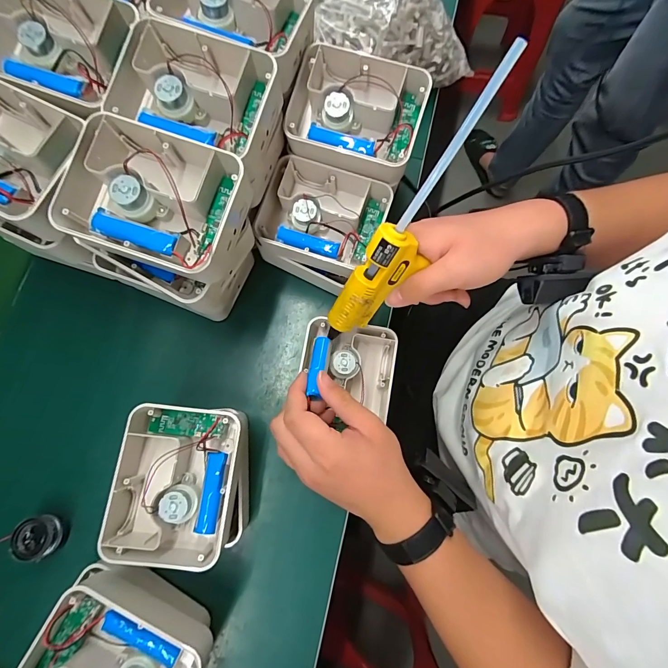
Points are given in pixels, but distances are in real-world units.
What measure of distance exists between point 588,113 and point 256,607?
3.366 ft

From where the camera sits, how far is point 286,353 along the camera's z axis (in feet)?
1.35

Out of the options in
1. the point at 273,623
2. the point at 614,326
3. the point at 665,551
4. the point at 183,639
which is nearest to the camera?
the point at 665,551

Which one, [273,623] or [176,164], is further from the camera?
[273,623]

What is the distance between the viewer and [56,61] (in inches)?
12.19

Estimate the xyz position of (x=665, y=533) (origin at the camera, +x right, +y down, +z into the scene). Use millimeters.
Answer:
(172, 104, 182)

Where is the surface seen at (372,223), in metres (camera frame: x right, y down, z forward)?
(0.042, -0.121, 0.382)

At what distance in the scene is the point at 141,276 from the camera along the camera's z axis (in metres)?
0.30

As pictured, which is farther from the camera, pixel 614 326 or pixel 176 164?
pixel 176 164

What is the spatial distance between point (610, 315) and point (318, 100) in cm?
32.8

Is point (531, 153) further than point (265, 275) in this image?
Yes

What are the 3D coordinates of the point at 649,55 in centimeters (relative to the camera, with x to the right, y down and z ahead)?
(50.2, -44.4, 55.8)

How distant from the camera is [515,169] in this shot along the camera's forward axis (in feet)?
3.85

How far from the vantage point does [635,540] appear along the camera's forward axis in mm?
193

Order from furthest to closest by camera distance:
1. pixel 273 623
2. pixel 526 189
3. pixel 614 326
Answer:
pixel 526 189, pixel 273 623, pixel 614 326

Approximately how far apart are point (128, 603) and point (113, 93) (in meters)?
0.42

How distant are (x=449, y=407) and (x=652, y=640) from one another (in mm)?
267

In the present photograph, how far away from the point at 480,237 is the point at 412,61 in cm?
28.5

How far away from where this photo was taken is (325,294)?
0.43 m

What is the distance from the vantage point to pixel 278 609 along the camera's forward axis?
0.37 metres

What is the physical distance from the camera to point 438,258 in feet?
1.01

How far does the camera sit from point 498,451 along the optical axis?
0.34 m

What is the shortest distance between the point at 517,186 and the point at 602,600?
1.35 meters
